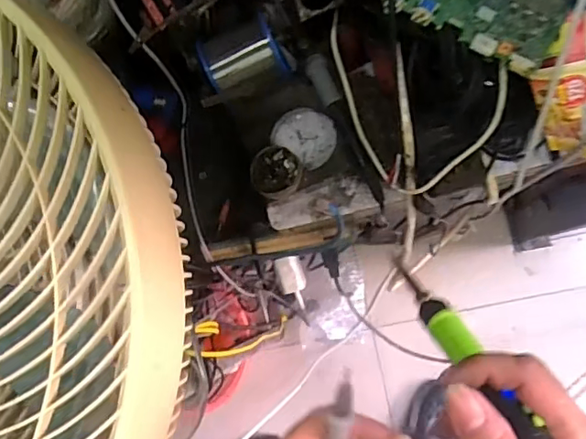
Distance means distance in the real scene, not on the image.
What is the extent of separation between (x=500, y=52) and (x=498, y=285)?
976mm

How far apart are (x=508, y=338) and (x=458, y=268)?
0.199 m

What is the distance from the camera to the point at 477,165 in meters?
0.506

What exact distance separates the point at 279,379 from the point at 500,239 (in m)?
0.591

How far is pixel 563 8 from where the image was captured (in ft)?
1.325

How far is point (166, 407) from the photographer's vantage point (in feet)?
0.872

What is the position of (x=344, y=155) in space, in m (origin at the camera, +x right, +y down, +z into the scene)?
(0.046, -0.058, 0.504)

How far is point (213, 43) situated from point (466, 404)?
39.5cm

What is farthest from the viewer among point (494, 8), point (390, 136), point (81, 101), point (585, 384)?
point (585, 384)

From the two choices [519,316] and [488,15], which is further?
[519,316]

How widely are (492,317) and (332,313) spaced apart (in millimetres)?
367

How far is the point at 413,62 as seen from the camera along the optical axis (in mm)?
471

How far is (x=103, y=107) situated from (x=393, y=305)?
1.095 m

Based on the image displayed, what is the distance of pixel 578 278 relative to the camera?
1282 mm

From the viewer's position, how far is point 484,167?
1.653 ft

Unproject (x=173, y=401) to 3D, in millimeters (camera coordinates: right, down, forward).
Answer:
(-57, 88, 272)

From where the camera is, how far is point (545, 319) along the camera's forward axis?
1.293 metres

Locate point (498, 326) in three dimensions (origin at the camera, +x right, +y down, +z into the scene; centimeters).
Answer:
(47.2, 24.5, 129.9)

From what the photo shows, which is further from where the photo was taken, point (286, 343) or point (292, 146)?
point (286, 343)

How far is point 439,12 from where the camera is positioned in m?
0.423

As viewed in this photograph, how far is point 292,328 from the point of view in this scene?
4.084 ft

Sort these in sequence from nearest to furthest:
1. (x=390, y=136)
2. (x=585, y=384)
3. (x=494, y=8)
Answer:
(x=494, y=8) → (x=390, y=136) → (x=585, y=384)
